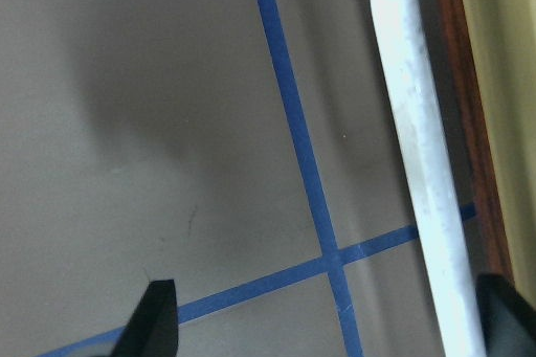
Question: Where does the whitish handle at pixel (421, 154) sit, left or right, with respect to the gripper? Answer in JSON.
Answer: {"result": "right"}

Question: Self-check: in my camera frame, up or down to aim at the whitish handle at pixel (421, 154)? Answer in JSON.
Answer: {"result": "up"}

